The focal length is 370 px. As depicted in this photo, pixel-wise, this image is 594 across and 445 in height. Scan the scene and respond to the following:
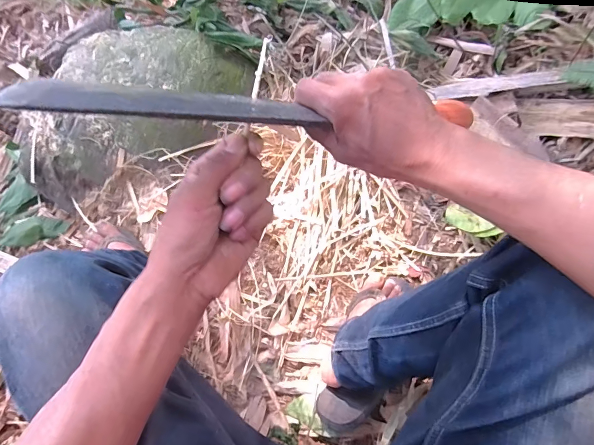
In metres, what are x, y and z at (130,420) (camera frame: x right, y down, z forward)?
(-0.114, 0.136, 0.255)

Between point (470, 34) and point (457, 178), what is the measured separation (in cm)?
87.6

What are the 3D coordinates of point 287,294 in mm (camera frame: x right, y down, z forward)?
(-17, 130, 669)

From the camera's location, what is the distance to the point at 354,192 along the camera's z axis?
74.3 centimetres

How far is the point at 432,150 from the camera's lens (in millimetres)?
260

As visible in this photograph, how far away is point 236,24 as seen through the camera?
1061mm

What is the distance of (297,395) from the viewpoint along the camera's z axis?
614 millimetres

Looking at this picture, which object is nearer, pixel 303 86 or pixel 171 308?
pixel 171 308

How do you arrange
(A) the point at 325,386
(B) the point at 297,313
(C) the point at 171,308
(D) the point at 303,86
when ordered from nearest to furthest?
(C) the point at 171,308
(D) the point at 303,86
(A) the point at 325,386
(B) the point at 297,313

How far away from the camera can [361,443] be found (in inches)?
22.46

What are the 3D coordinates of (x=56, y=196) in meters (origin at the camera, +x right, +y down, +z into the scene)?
(-0.525, -0.058, 0.816)

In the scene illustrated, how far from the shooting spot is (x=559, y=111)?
0.739 m

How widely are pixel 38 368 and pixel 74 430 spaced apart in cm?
7.1

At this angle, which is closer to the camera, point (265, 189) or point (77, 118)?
point (265, 189)

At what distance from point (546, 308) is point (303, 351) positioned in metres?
0.440

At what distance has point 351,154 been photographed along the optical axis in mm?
279

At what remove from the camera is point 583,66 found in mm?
680

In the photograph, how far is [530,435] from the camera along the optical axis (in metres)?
0.269

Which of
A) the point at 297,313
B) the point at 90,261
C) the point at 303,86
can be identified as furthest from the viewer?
the point at 297,313

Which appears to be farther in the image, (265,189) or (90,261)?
(90,261)

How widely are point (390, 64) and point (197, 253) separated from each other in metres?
0.763

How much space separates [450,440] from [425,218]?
1.570ft

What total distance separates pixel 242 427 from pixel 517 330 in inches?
12.03
